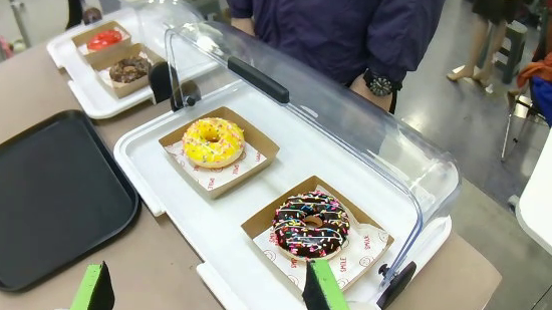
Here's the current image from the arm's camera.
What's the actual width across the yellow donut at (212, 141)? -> 8.6 cm
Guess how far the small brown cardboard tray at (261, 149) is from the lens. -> 53.2 cm
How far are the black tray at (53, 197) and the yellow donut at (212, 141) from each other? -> 26.4 cm
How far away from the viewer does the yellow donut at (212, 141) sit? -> 53.2 cm
